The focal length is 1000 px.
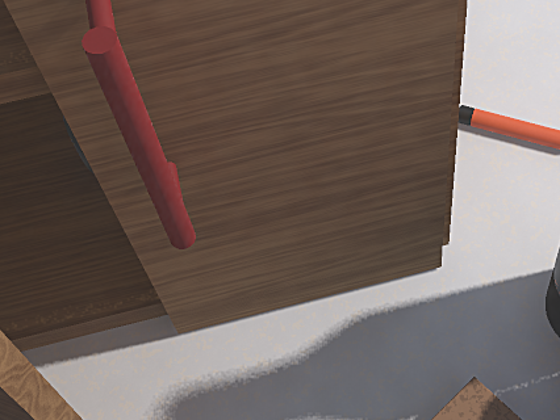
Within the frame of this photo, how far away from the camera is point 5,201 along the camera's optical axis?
0.617m

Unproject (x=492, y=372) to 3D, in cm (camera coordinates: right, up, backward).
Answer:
(11.8, -9.0, -54.5)

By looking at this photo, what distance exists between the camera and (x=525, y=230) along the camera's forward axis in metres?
0.586

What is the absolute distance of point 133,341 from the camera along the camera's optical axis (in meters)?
0.579

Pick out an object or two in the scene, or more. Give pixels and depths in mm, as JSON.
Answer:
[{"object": "marker", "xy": [522, 129], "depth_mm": 608}]

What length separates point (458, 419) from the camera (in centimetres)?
50.3

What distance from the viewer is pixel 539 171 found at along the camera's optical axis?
1.983 ft

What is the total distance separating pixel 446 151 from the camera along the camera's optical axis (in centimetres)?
46.9

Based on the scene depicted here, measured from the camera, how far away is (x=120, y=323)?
0.582 m

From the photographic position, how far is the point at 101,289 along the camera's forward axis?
0.580 m
